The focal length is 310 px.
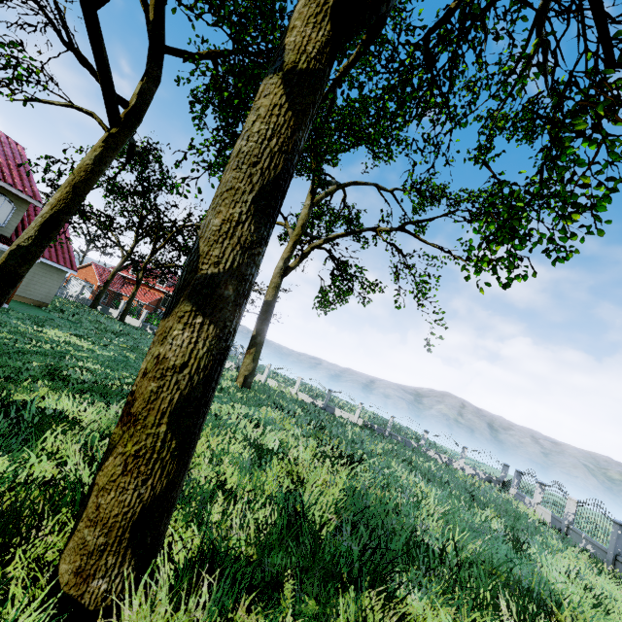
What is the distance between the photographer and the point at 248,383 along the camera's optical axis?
22234mm

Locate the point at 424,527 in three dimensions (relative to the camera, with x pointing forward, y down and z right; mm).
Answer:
(8625, 5997, 3140)

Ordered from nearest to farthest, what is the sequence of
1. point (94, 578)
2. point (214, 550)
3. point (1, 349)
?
point (94, 578) < point (214, 550) < point (1, 349)

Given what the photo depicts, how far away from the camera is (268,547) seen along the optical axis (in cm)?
530

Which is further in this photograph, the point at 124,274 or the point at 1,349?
the point at 124,274

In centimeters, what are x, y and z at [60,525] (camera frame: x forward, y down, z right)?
(410, 283, -330)

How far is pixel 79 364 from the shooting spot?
12125 millimetres

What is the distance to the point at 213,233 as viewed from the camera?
3.46 meters

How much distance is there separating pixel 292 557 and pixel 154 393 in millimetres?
4065

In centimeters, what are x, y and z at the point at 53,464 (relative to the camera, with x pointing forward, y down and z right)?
(485, 239, -401)

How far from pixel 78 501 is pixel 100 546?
1539 millimetres

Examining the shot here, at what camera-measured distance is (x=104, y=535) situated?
3160 millimetres

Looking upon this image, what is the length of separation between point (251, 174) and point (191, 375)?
7.67 ft

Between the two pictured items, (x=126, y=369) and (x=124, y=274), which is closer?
(x=126, y=369)

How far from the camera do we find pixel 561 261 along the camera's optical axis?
9.29 metres

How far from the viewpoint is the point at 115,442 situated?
3371mm

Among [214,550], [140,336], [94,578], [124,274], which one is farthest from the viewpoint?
[124,274]

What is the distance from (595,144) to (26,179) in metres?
27.0

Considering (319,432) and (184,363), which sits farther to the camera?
(319,432)

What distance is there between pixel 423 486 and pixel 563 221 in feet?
39.7

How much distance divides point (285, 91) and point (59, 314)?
2593 centimetres

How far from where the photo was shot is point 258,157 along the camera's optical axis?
3.55m

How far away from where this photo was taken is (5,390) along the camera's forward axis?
6879mm
